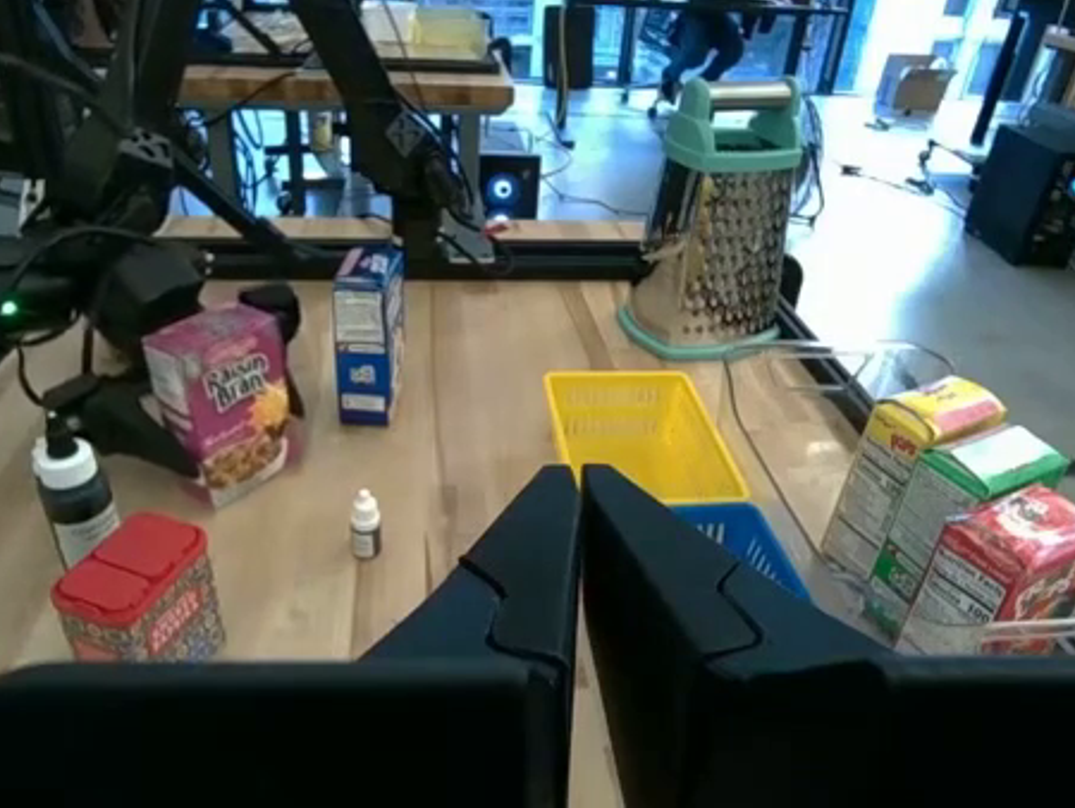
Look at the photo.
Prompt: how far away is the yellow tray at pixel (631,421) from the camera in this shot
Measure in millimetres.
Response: I'd say 604 millimetres.

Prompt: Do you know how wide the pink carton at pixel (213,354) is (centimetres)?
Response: Around 8.2 centimetres, I'd say.

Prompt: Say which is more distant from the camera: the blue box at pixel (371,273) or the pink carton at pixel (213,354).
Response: The blue box is farther.

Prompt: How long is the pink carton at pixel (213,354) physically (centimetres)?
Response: close to 12.4 centimetres

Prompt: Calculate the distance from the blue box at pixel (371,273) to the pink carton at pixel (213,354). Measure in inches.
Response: They're about 5.4 inches apart.

